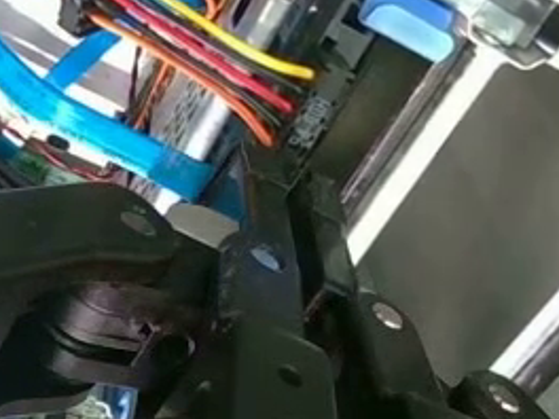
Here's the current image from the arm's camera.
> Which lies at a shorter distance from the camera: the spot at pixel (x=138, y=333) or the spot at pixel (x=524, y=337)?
spot at pixel (x=138, y=333)
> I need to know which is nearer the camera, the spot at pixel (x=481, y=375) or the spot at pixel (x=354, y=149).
spot at pixel (x=481, y=375)
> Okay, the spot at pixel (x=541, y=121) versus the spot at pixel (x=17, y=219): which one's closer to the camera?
spot at pixel (x=17, y=219)
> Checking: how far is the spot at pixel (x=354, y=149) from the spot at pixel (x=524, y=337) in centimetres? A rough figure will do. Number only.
5
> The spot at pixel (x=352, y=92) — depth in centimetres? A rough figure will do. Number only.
17
